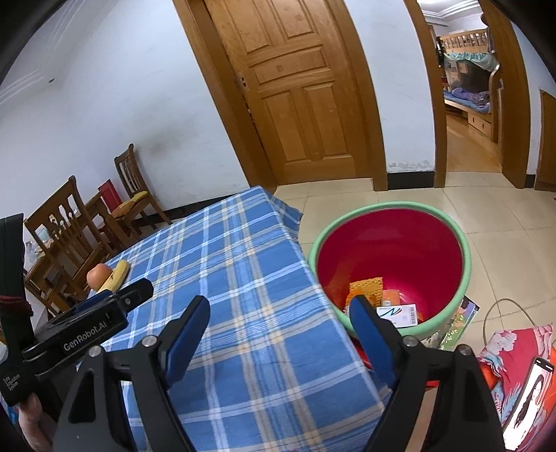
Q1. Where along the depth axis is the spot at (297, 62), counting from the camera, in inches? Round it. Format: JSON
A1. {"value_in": 40}

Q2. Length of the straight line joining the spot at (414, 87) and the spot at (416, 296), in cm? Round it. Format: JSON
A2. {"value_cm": 114}

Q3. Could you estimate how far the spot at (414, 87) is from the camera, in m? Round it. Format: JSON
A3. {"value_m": 0.77}

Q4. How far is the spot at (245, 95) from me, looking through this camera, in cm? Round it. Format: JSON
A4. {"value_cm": 129}

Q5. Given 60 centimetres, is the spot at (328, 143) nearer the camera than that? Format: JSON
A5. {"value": false}

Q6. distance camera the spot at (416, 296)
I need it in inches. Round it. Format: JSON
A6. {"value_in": 16}

